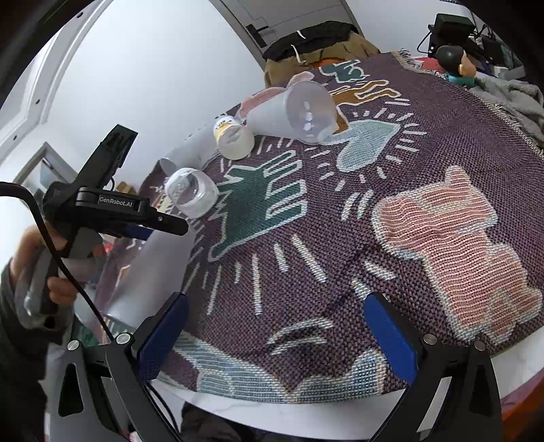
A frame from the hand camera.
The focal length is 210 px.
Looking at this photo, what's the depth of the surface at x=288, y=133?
251 millimeters
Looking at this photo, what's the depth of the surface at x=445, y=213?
120 millimeters
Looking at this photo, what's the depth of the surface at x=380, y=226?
136 millimeters
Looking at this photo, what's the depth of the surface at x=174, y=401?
149 millimeters
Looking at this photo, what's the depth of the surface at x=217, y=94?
1442 millimeters
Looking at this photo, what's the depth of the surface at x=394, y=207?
146 millimeters
